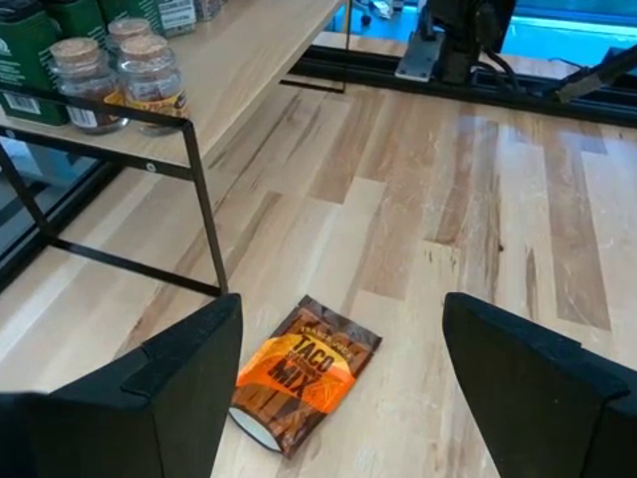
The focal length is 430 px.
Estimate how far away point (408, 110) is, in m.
0.630
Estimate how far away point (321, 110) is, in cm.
63.0
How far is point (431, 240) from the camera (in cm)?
44.7
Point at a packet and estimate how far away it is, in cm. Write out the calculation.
Position in the image: (301, 371)
Opposite edges: (249, 435), (347, 319)
Size in the image = sqrt((347 - 249)**2 + (435 - 319)**2) = 152 px
Real size ~ 12.6 cm
Depth = focal length * real size / size in the image = 430 * 12.6 / 152 = 35.6 cm
